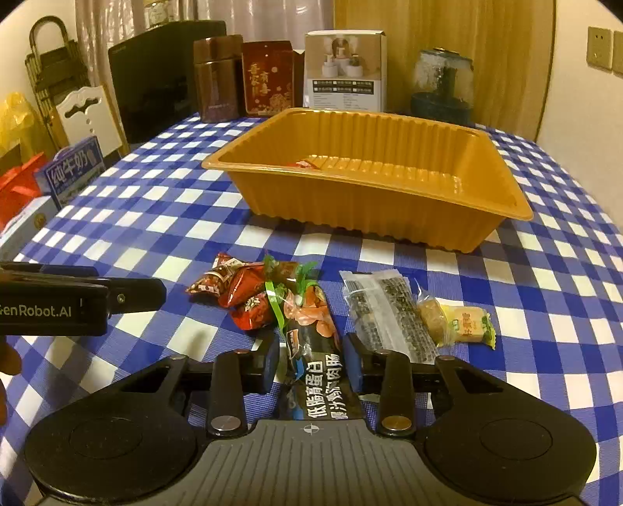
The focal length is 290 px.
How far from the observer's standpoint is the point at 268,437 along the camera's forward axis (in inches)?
2.09

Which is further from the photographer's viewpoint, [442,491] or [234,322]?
[234,322]

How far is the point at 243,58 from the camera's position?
45.1cm

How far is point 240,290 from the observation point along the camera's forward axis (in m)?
0.182

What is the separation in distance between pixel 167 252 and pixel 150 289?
11.5cm

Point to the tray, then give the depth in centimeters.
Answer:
[389, 218], 22.2 centimeters

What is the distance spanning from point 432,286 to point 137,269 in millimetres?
245

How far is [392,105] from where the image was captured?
0.551 m

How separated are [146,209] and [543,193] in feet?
1.758

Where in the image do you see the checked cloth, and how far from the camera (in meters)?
(164, 218), 0.283 meters

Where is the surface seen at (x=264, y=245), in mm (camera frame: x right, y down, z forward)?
(-40, -20, 247)

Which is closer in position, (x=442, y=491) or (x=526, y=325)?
(x=442, y=491)

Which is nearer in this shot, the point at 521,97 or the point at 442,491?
the point at 442,491

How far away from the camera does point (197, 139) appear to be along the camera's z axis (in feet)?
1.514

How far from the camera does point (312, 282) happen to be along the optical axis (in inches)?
7.40

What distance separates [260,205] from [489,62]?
0.598 metres

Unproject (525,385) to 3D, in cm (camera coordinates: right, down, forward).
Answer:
(13.6, 7.4, 13.7)

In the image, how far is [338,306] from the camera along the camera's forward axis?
0.194 metres

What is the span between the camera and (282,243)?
0.248 m
